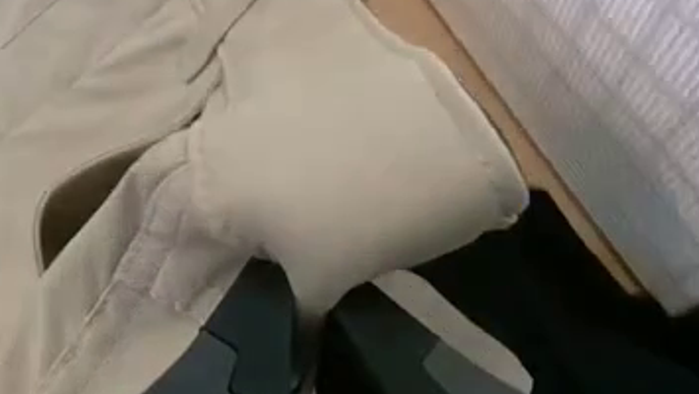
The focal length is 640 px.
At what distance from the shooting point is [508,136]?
0.326 meters

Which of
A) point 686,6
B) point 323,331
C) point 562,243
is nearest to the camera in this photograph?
point 323,331

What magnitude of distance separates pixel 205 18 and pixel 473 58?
13.9 centimetres

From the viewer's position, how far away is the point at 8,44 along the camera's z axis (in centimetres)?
29.2

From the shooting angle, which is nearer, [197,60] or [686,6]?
[686,6]

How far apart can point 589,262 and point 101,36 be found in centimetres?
23.6

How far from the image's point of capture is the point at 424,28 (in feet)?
1.174

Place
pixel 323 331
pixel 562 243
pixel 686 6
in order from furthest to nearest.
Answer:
1. pixel 562 243
2. pixel 686 6
3. pixel 323 331

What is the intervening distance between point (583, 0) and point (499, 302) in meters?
0.110

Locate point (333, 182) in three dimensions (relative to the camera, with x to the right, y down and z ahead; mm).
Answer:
(-3, -2, 93)

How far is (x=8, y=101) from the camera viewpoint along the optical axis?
282mm

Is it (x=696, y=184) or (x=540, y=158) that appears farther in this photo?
(x=540, y=158)

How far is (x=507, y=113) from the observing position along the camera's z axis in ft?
1.088

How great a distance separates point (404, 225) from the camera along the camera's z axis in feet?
0.298

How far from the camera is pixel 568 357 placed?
221 mm

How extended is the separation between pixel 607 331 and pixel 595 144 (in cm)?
7.6

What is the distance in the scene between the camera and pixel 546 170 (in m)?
0.318

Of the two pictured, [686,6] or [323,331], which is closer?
[323,331]

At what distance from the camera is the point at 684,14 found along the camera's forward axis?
0.663 ft

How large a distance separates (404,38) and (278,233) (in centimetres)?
28.0

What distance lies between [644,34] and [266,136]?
0.165 meters

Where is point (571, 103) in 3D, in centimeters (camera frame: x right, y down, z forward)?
(8.8, -3.8, 27.6)

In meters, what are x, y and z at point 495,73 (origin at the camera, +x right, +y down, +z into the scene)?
(0.069, -0.060, 0.324)
